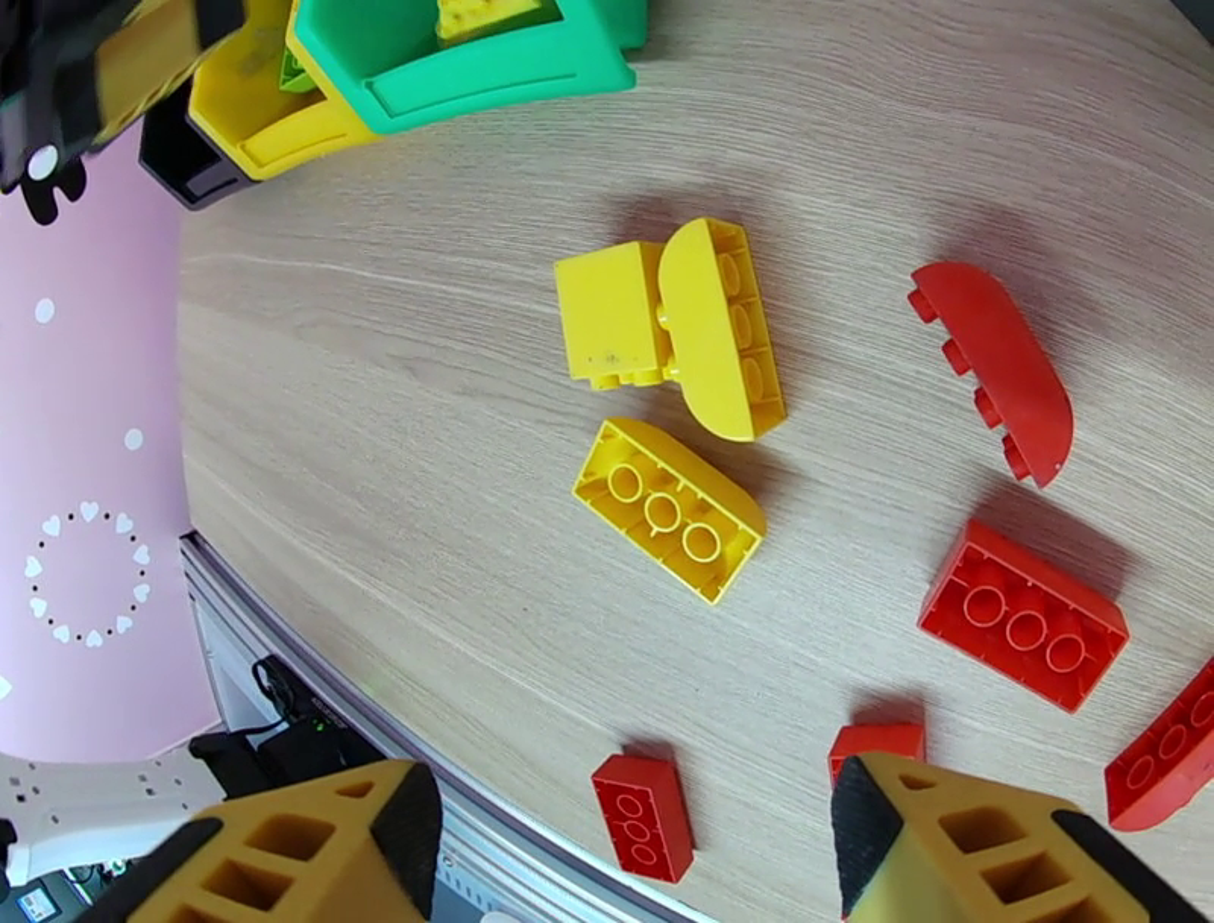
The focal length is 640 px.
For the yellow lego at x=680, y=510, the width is 4 cm.
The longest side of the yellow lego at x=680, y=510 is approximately 6 cm.
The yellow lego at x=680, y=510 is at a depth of 20 cm.
